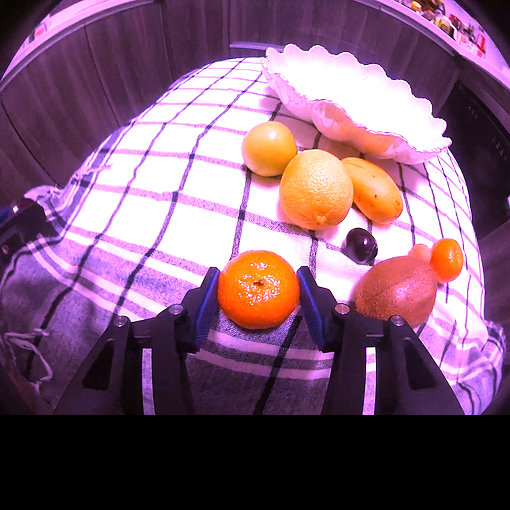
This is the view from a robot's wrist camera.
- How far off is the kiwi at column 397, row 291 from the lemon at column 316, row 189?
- 8.1cm
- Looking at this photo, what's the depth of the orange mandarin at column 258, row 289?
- 9.4cm
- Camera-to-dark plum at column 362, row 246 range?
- 12.7cm
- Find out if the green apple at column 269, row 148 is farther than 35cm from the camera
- no
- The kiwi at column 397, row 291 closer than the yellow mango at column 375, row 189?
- yes
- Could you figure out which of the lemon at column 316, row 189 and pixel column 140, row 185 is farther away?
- pixel column 140, row 185
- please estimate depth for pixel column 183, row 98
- 24.1cm
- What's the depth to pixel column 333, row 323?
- 7.1cm
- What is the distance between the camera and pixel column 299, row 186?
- 12.1cm
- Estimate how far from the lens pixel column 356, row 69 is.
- 26.0cm
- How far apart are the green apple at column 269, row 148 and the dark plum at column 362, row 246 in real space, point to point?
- 10.0cm
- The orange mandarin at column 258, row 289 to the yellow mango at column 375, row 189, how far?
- 12.3cm
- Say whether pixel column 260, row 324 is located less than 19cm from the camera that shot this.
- yes
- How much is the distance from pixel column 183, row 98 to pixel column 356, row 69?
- 32.0cm
